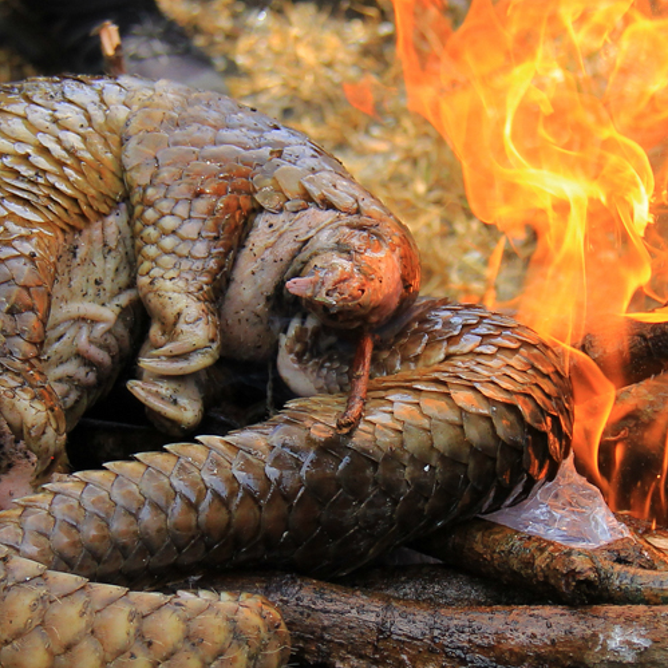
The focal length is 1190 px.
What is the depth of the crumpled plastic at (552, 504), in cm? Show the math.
Edge pixels: (486, 519), (572, 457)
Physical span: about 22.0 cm
Apparent span = sqrt((572 - 486)^2 + (519 - 457)^2) = 106 px
Distance from the camera = focal length * physical span / apparent span = 1190 * 22.0 / 106 = 247.0 cm
